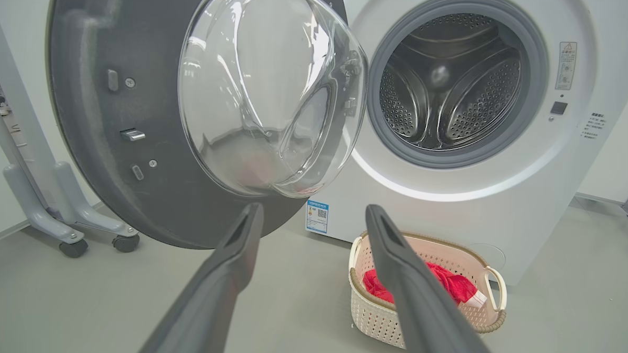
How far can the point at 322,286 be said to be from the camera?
23.49 inches

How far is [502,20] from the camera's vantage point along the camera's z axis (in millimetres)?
390

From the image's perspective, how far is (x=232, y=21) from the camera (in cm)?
22.8

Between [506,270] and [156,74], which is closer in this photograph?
[156,74]

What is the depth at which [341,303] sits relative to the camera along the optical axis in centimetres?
56.0

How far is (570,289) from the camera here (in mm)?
622

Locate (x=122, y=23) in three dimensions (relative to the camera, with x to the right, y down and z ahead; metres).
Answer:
(-0.138, -0.110, 0.176)

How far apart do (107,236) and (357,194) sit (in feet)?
2.258

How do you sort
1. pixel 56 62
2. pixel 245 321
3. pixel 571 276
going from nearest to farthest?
1. pixel 56 62
2. pixel 245 321
3. pixel 571 276

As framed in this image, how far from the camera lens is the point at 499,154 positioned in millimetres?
490

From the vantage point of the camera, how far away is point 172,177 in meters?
0.247

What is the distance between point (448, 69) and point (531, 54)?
32.5 cm

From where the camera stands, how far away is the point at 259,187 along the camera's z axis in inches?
12.26

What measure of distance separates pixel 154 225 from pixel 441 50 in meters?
0.767

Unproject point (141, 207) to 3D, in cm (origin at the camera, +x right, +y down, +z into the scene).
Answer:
(-15.4, 2.8, 22.9)

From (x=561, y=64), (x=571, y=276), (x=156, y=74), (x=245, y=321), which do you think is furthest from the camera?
(x=571, y=276)

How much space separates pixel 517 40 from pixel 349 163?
1.245 ft

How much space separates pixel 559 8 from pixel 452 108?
1.340 ft

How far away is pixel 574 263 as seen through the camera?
0.707 m

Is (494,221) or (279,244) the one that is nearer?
(494,221)

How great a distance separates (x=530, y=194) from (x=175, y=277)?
0.782 metres

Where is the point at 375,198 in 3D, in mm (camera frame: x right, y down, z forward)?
(148, 56, 612)
